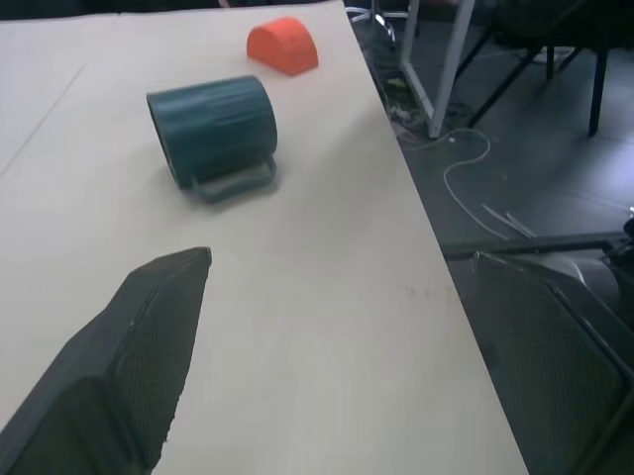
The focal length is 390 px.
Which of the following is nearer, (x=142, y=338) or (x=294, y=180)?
(x=142, y=338)

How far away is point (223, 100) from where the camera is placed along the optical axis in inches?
12.73

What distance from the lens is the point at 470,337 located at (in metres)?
0.255

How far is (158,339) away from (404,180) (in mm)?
326

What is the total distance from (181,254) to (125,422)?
0.039 metres

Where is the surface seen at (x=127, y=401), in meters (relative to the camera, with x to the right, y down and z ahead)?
(-0.029, 0.025, 0.060)

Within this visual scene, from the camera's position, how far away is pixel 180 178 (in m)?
0.325

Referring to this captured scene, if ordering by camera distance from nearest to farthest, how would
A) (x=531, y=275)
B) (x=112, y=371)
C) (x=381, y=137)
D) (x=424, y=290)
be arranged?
(x=112, y=371), (x=531, y=275), (x=424, y=290), (x=381, y=137)

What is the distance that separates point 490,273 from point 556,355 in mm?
30

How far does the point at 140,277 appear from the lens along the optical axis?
0.246 ft

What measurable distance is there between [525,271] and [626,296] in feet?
1.256

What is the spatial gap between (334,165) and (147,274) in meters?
0.323

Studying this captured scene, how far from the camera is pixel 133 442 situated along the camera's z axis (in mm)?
62

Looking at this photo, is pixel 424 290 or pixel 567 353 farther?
pixel 424 290

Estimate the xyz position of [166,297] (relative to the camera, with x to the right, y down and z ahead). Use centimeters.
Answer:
(-2.8, 1.1, 7.3)

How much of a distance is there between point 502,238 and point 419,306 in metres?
0.926

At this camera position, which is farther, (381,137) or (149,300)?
(381,137)

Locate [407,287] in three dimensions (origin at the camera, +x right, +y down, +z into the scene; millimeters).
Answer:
(66, 35, 284)

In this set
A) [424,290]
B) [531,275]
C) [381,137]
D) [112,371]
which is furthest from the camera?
[381,137]

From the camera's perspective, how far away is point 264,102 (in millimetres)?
332

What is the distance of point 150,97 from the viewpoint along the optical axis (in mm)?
319

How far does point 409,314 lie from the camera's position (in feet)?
0.881

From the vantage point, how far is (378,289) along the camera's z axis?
0.283 m
